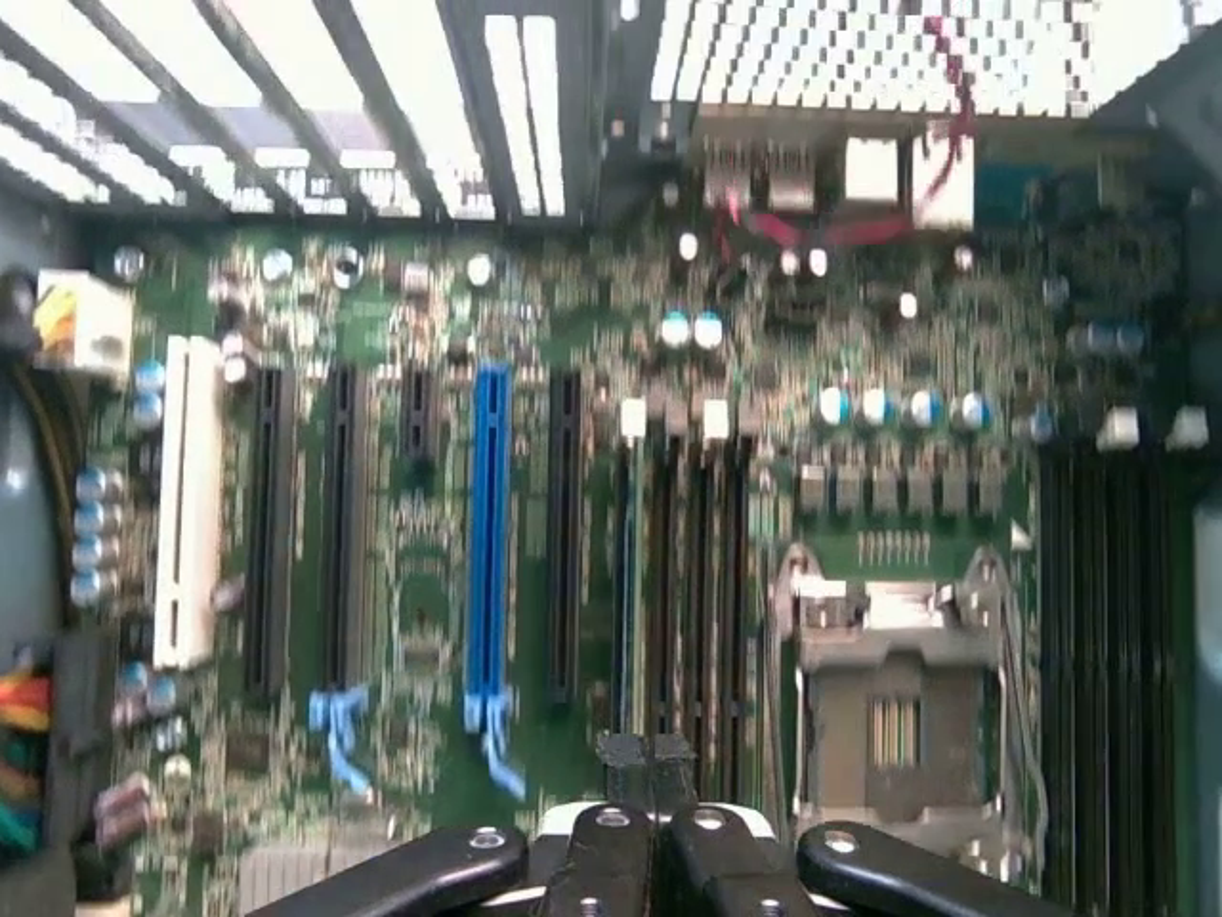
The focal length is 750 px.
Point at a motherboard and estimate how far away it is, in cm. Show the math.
Position in the image: (482, 507)
Edge pixels: (76, 574), (1031, 553)
Span in pixels = sqrt((1031 - 76)^2 + (574 - 553)^2) = 955 px
Physical span ≈ 27.2 cm
Distance = focal length * physical span / span in pixels = 750 * 27.2 / 955 = 21.4 cm
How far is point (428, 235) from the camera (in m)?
0.219
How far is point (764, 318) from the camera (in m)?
0.221
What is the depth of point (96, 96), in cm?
15.2
